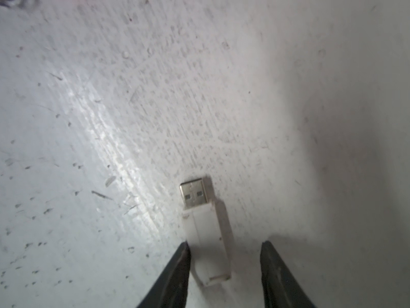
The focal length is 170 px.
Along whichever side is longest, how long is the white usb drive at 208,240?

roughly 55 mm

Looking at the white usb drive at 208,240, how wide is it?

roughly 18 mm

